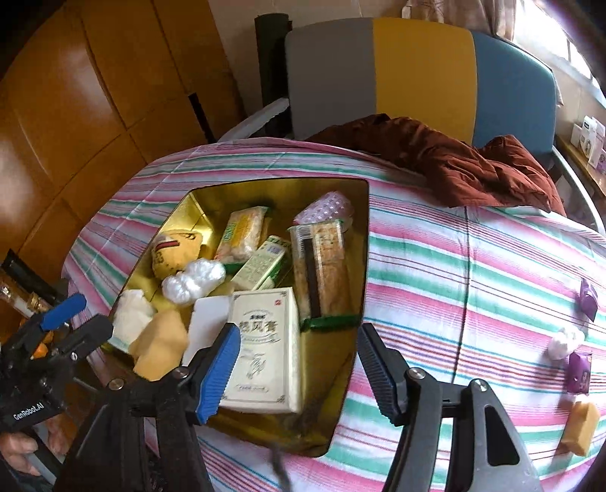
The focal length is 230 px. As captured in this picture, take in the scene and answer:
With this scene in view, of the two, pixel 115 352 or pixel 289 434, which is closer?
pixel 289 434

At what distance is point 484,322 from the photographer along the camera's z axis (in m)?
0.178

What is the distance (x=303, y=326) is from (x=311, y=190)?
0.566 ft

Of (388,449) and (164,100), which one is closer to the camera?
(388,449)

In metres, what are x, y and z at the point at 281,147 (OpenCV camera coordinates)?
(-0.036, -0.256, 0.465)

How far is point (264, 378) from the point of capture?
140 millimetres

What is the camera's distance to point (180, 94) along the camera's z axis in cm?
80.8

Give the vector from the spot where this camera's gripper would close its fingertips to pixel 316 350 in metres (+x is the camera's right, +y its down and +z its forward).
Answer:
(0.016, 0.045, 0.077)

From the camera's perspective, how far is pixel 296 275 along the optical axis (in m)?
0.220

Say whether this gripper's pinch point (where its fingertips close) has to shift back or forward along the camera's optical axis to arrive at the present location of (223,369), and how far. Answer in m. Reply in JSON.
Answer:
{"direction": "back", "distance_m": 0.039}

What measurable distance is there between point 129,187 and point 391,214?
2.584ft

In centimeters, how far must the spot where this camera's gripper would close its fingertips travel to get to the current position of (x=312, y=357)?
9.0

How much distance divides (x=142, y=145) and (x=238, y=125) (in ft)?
1.572

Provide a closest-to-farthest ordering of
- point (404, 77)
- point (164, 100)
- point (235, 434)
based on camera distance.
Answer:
point (235, 434), point (404, 77), point (164, 100)

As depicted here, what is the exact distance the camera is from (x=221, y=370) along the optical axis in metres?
0.088

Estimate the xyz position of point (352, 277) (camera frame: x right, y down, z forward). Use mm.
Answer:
(54, 14, 224)

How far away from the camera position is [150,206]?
46.5 centimetres

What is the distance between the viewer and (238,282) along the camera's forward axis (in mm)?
225

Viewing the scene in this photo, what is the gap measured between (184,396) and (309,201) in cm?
27.9

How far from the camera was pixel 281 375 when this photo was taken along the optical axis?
14.1 cm

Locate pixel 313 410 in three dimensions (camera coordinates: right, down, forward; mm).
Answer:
(14, 128, 174)

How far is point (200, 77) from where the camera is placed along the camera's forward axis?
0.852 m

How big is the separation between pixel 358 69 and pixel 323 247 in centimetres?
82.2

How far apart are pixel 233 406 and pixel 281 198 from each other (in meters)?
0.263

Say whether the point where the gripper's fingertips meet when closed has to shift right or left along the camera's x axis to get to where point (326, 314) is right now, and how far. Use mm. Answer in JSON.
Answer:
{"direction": "right", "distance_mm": 24}

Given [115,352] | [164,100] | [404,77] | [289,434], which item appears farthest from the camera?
[164,100]

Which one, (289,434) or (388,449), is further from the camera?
(289,434)
